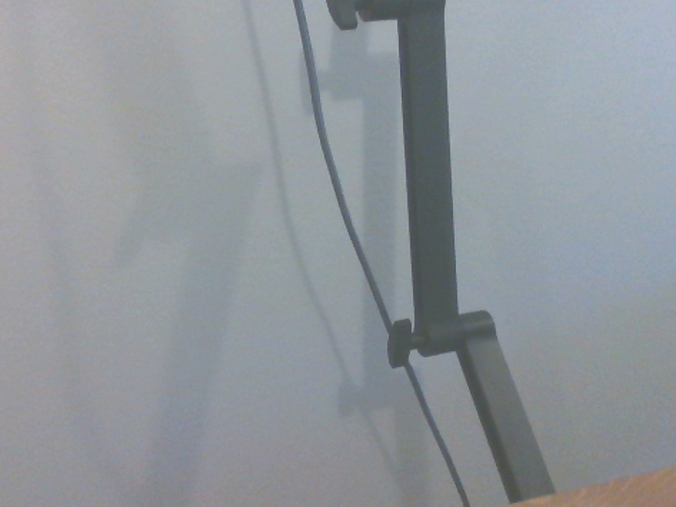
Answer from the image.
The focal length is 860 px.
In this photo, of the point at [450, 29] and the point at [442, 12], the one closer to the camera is the point at [442, 12].
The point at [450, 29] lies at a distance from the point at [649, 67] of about 206 millimeters.
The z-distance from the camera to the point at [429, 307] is 613 millimeters.
